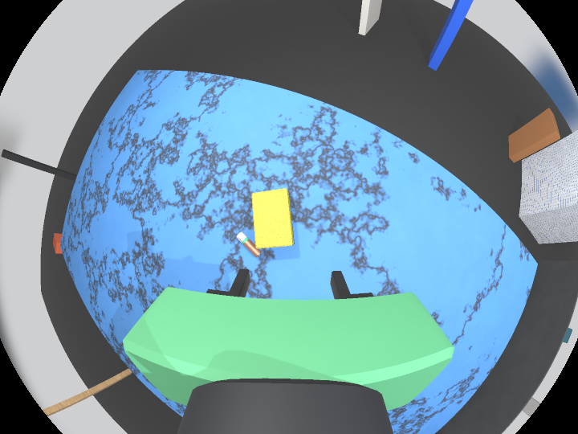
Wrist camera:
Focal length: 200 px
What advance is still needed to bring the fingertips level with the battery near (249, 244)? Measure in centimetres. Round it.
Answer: around 16 centimetres
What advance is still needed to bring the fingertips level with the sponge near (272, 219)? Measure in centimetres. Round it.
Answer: around 16 centimetres
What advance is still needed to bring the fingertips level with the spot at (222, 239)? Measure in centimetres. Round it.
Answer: around 18 centimetres
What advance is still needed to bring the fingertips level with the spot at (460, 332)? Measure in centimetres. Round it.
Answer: around 5 centimetres
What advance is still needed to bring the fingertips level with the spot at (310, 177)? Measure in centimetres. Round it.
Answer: around 21 centimetres
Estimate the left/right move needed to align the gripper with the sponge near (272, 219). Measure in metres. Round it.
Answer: left by 0.03 metres
